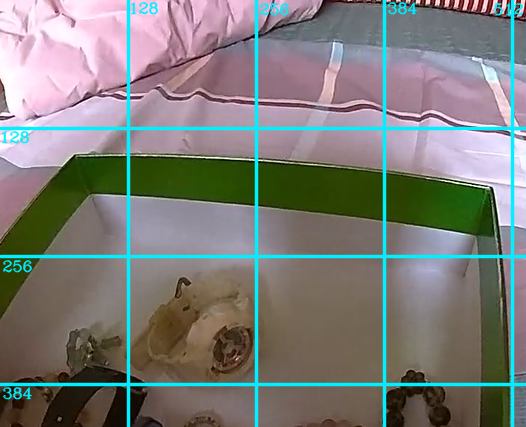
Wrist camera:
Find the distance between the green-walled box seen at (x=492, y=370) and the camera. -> The distance between the lens and the green-walled box seen at (x=492, y=370) is 15.0 centimetres.
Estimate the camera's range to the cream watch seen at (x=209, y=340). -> The cream watch seen at (x=209, y=340) appears at a camera distance of 20.7 centimetres.
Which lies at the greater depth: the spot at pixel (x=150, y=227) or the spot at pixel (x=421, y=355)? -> Comparing how far the spot at pixel (x=150, y=227) and the spot at pixel (x=421, y=355) are from the camera, the farther is the spot at pixel (x=150, y=227).
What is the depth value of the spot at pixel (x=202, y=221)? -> Along the camera's viewing axis, the spot at pixel (x=202, y=221) is 29.6 centimetres out.
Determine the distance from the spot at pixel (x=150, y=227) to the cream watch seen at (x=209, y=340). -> The distance of the spot at pixel (x=150, y=227) from the cream watch seen at (x=209, y=340) is about 13.5 centimetres.
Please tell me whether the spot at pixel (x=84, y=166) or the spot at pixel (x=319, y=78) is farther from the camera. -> Comparing how far the spot at pixel (x=84, y=166) and the spot at pixel (x=319, y=78) are from the camera, the farther is the spot at pixel (x=319, y=78).
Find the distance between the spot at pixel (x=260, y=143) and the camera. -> The distance from the camera to the spot at pixel (x=260, y=143) is 41.2 centimetres.
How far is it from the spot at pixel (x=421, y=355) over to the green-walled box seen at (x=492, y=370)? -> The estimated distance from the green-walled box seen at (x=492, y=370) to the spot at pixel (x=421, y=355) is 7.4 centimetres.
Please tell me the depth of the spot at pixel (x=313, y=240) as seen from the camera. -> Looking through the camera, the spot at pixel (x=313, y=240) is about 27.4 centimetres away.
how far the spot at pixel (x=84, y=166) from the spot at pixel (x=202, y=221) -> The spot at pixel (x=202, y=221) lies at a distance from the spot at pixel (x=84, y=166) of about 9.7 centimetres.
